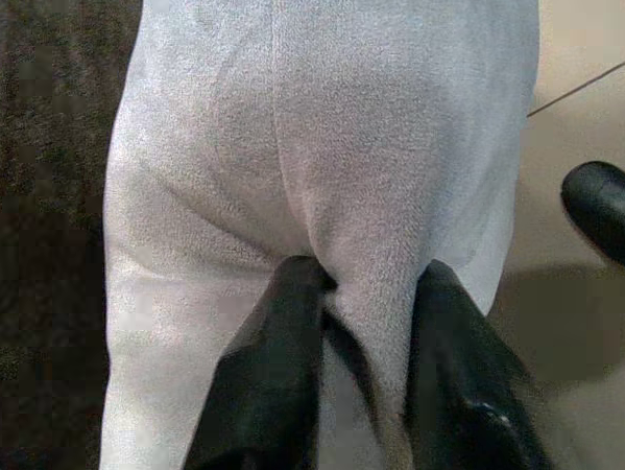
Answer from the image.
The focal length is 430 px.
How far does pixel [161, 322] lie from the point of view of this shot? 0.114 m
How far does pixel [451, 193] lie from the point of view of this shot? 0.080 m
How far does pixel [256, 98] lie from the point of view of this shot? 0.078 m
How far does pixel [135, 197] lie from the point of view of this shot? 0.109 m
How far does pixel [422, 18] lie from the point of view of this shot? 0.076 m
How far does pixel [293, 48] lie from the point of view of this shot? 0.075 m
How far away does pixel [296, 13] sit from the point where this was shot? 0.075 m
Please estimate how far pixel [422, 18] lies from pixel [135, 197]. 0.079 m
